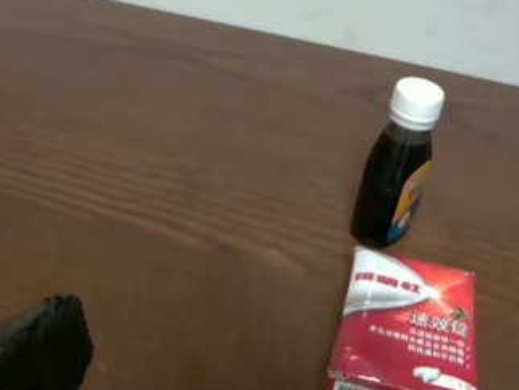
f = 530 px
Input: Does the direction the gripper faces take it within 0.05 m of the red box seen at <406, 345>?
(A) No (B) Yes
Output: A
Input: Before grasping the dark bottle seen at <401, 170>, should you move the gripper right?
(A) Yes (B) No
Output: A
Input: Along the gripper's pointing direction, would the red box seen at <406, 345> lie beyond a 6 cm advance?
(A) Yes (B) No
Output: A
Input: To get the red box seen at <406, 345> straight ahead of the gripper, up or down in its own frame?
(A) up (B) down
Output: B
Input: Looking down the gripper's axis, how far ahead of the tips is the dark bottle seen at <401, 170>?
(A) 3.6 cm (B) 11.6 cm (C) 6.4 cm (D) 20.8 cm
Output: D
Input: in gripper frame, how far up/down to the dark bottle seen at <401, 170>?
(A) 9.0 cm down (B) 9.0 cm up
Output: A
